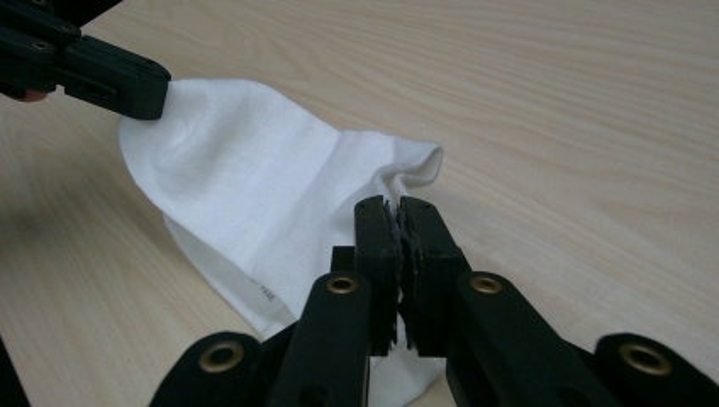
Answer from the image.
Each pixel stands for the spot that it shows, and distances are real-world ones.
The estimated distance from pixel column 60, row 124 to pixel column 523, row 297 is 36.6 centimetres.
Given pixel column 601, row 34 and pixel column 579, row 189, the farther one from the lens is pixel column 601, row 34.
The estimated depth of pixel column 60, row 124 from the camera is 29.7 centimetres.
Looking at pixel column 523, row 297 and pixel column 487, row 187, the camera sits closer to pixel column 523, row 297.
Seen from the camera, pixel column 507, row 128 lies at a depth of 21.0 centimetres.
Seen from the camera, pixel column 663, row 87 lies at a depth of 20.5 centimetres.
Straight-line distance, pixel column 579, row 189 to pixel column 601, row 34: 12.6 centimetres.
